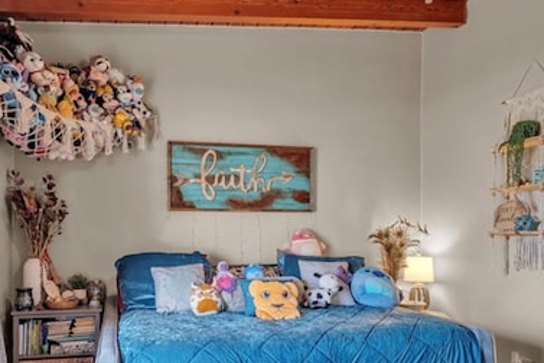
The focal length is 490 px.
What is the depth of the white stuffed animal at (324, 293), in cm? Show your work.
Endpoints: (307, 289), (342, 289)
Physical span ≈ 22.3 cm
Apparent span = 342 - 307 = 35 px
Depth = focal length · physical span / apparent span = 490 · 22.3 / 35 = 312.2 cm
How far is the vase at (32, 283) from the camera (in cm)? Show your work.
Endpoints: (34, 257), (34, 306)
Physical span ≈ 30.5 cm
Apparent span = 306 - 257 = 49 px
Depth = focal length · physical span / apparent span = 490 · 30.5 / 49 = 305.0 cm
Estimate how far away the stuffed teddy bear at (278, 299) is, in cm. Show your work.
Endpoints: (250, 296), (301, 296)
Physical span ≈ 29.3 cm
Apparent span = 301 - 250 = 51 px
Depth = focal length · physical span / apparent span = 490 · 29.3 / 51 = 281.5 cm
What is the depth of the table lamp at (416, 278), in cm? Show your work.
Endpoints: (422, 255), (413, 307)
Physical span ≈ 38.8 cm
Apparent span = √((422 - 413)² + (307 - 255)²) = 53 px
Depth = focal length · physical span / apparent span = 490 · 38.8 / 53 = 358.7 cm
